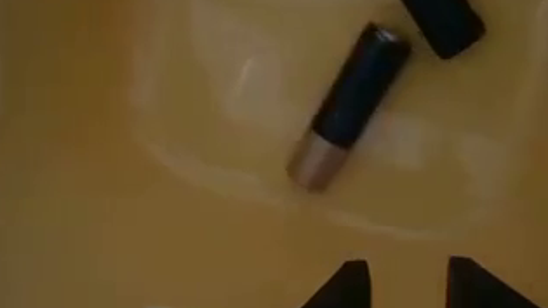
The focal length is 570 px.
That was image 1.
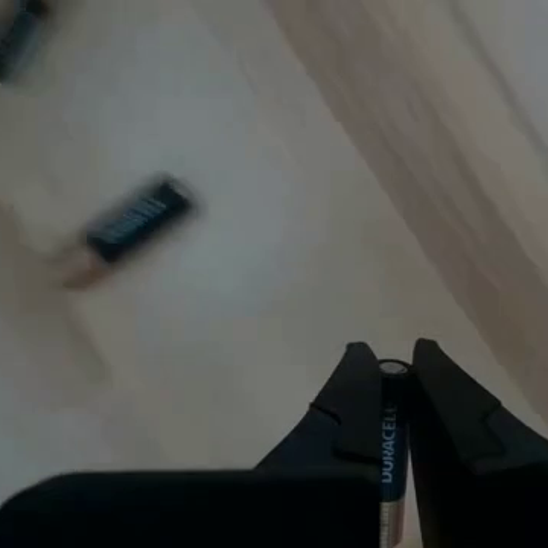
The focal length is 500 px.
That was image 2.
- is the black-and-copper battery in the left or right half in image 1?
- right
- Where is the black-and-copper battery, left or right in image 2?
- left
